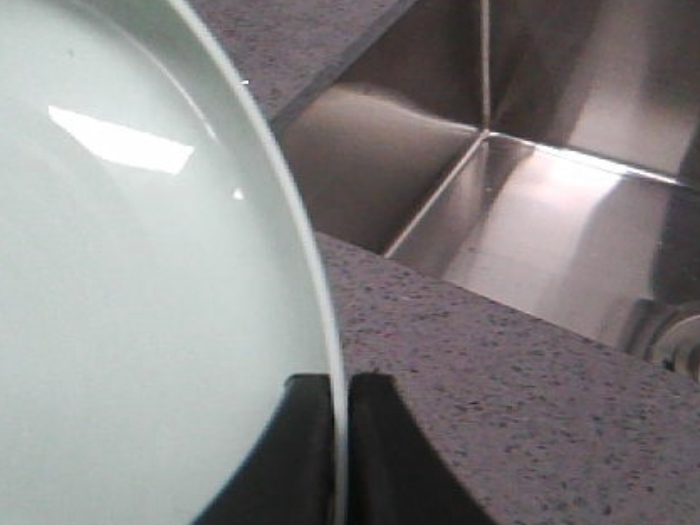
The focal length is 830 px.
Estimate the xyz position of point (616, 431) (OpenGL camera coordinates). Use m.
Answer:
(0.108, -0.069, -0.342)

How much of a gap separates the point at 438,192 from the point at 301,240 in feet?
2.057

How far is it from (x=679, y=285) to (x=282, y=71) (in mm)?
356

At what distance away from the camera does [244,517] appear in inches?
3.15

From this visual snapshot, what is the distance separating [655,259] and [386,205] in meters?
0.224

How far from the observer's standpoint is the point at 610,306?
0.660 metres

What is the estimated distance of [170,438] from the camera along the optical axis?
6.04 inches

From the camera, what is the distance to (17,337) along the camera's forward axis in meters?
0.159

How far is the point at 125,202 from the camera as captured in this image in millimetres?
158

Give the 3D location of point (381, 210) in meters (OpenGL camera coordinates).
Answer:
(0.026, 0.044, -0.694)

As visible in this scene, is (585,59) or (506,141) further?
(506,141)

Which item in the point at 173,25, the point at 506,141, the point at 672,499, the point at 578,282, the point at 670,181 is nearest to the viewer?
the point at 173,25

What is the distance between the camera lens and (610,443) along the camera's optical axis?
13.36 inches

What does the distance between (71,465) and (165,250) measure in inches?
1.70

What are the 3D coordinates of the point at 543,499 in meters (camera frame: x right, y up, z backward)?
(0.074, -0.091, -0.327)

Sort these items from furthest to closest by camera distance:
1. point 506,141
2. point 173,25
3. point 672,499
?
1. point 506,141
2. point 672,499
3. point 173,25

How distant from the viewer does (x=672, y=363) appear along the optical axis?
0.621 m

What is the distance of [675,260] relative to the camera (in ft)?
2.226

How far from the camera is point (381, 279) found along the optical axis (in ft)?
1.356

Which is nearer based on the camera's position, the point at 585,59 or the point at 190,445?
the point at 190,445

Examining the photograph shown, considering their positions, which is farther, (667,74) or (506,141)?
(506,141)

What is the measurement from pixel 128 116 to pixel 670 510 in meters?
0.258

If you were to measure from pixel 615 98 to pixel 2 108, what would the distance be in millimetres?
633
